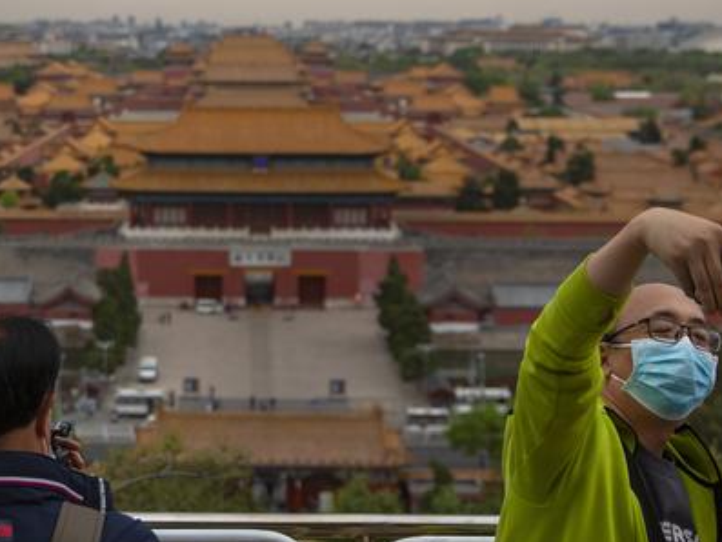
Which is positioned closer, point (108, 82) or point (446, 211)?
point (446, 211)

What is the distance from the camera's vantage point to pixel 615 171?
27309 mm

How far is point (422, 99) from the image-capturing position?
44.6 metres

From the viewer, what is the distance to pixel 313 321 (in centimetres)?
1786

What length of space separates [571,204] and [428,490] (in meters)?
14.6

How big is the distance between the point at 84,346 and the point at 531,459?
13805 mm

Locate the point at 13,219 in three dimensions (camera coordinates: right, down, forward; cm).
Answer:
(-508, -76, 2103)

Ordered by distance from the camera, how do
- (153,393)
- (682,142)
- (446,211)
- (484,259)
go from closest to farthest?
1. (153,393)
2. (484,259)
3. (446,211)
4. (682,142)

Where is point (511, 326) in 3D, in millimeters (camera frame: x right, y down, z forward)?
(1810, 667, 17543)

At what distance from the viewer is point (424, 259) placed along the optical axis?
18955 millimetres

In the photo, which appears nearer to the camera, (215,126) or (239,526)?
(239,526)

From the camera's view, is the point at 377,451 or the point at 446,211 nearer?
the point at 377,451

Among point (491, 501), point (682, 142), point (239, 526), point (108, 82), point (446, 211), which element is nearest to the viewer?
point (239, 526)

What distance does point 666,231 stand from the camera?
1548 mm

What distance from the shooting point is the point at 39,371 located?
5.25 ft

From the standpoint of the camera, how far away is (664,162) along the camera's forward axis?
2949 cm

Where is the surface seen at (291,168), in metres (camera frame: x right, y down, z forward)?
(-0.92, -1.37, 19.35)

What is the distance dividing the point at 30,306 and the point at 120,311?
190 centimetres

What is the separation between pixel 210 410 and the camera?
12964 millimetres

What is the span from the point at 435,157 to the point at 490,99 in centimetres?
2091

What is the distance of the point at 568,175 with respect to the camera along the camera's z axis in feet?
91.3

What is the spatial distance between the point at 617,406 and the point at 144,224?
57.2 ft

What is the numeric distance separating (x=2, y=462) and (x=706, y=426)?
809cm
